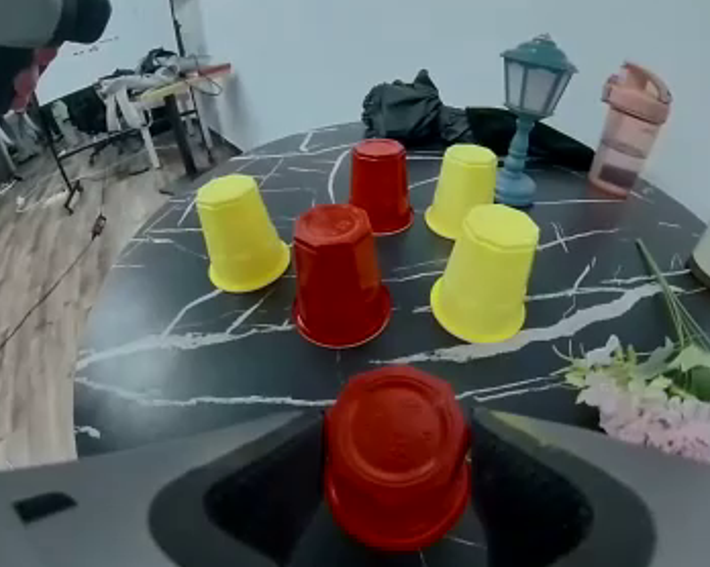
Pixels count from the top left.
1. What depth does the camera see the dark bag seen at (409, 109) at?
44.7 centimeters
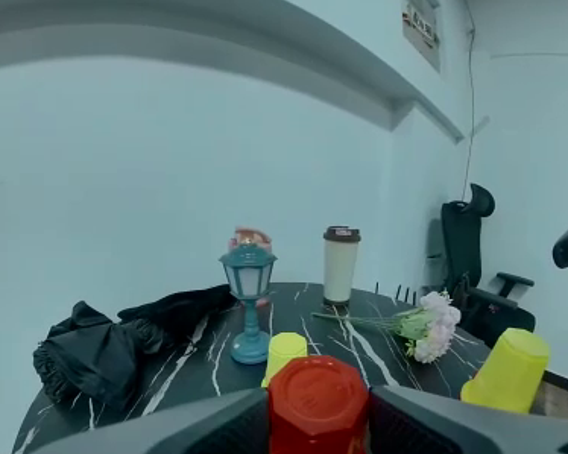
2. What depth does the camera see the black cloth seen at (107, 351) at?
24.8 centimeters
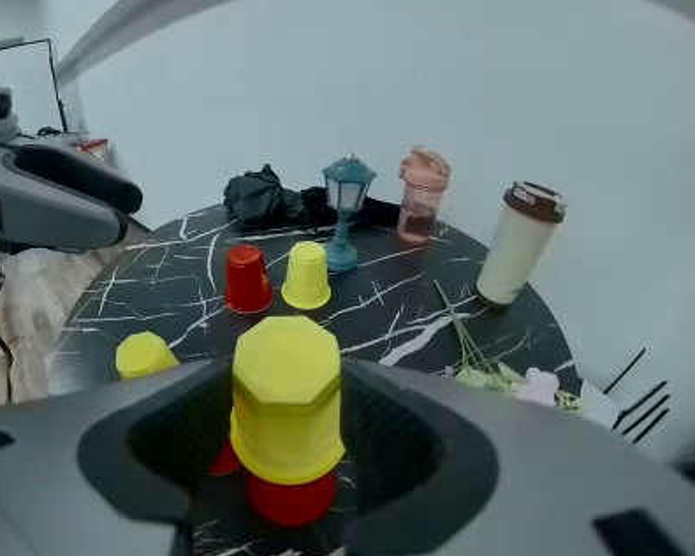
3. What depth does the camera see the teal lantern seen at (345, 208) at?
39.4 centimeters
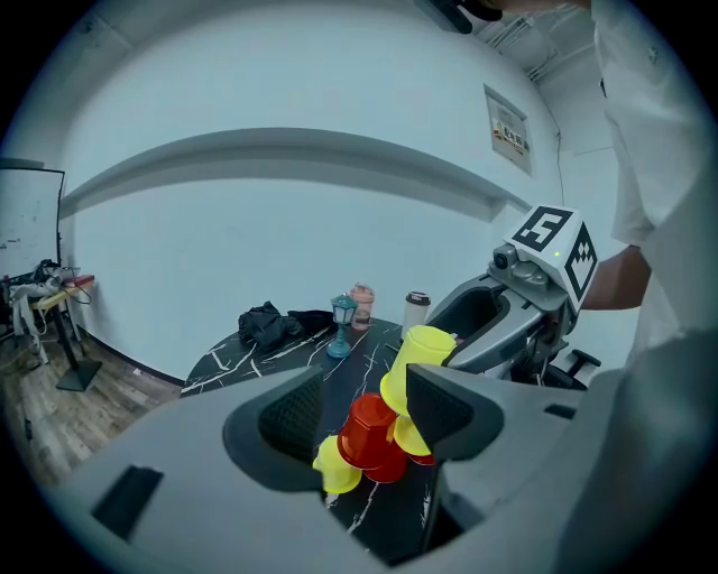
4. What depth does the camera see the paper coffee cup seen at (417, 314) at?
56.2 centimeters
